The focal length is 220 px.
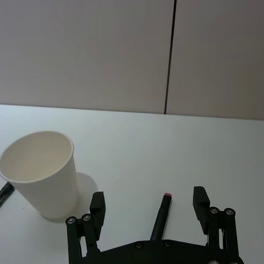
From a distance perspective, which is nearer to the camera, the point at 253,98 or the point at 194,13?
the point at 194,13

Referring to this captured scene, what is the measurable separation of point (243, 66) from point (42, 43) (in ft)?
1.31

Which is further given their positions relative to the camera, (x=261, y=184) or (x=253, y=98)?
(x=253, y=98)

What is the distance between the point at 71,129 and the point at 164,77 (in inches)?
9.64

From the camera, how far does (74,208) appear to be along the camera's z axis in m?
0.36

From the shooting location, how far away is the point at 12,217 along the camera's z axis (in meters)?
0.36

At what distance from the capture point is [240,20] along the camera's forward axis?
0.36m

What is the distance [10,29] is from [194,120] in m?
0.43

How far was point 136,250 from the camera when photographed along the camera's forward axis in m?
0.11

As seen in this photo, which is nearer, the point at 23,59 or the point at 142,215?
the point at 142,215

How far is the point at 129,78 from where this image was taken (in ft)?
1.52

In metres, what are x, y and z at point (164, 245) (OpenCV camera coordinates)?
(0.018, 0.062, 0.117)

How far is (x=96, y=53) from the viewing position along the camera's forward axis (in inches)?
17.28

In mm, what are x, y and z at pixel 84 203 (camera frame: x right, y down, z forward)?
(-81, 122, 376)

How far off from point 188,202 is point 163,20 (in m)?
0.33

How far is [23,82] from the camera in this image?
50.8cm

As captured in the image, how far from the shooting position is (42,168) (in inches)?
12.96
